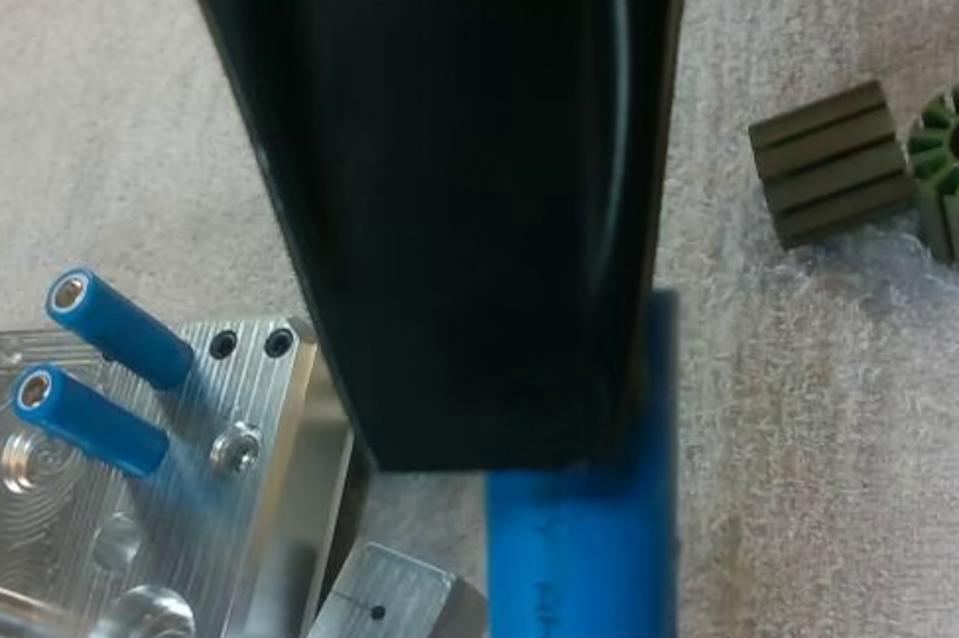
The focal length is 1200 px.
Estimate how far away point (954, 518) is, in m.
0.332
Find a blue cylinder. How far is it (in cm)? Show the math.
Pixel: (83, 300)
Opposite edges: (55, 284), (188, 372)
Apparent span = √((188 - 55)² + (372 - 284)²) = 159 px
Real span ≈ 4.8 cm
Distance = focal length × real span / apparent span = 1200 × 4.8 / 159 = 36.2 cm
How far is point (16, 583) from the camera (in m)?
0.385
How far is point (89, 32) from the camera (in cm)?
58.4
